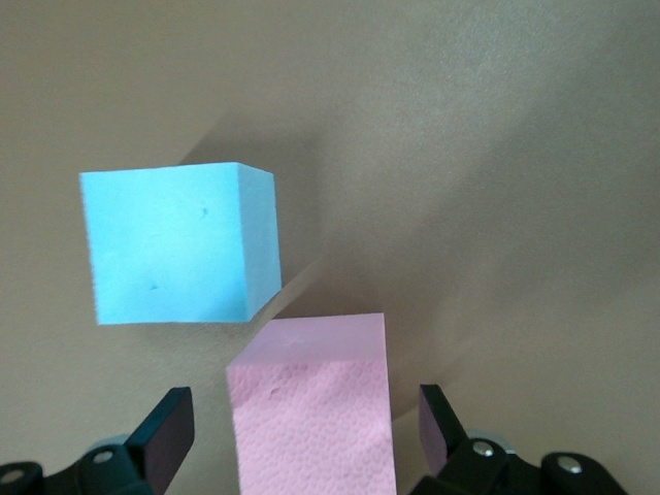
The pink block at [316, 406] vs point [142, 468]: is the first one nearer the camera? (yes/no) no
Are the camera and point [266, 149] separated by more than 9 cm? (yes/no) yes
